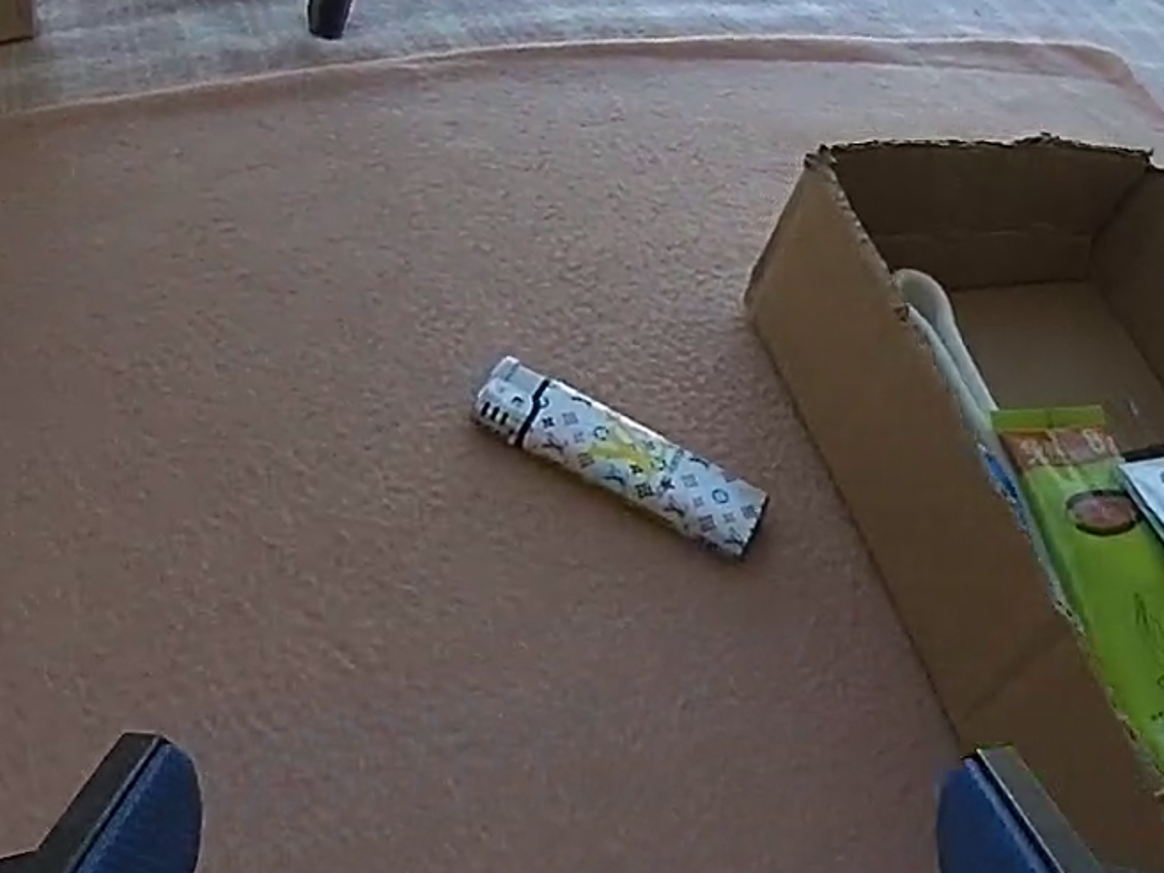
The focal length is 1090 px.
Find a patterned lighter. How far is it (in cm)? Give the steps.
Position in the image: (528, 411)
Edges: (482, 384), (755, 527)
Span in pixels = √((755 − 482)² + (527 − 384)²) = 308 px
Real span ≈ 8.2 cm
Distance = focal length × real span ÷ span in pixels = 1090 × 8.2 ÷ 308 = 29.0 cm
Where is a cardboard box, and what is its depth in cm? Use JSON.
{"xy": [1118, 291], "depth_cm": 38.1}
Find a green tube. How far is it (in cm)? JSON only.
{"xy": [1140, 618], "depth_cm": 27.5}
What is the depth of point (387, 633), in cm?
25.6
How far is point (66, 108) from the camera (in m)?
0.331
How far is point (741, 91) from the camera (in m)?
0.421
